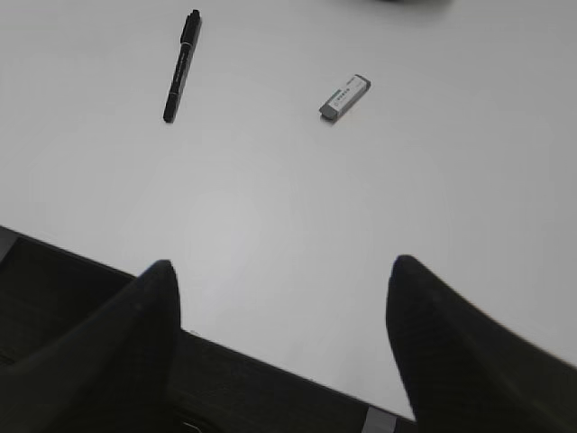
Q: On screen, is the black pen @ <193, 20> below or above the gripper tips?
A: above
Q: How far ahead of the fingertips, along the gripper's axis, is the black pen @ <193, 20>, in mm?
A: 384
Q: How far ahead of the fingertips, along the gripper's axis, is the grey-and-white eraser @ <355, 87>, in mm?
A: 313
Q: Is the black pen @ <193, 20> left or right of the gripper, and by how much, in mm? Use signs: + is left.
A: 85
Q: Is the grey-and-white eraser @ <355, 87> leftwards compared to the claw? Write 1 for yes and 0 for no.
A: 0
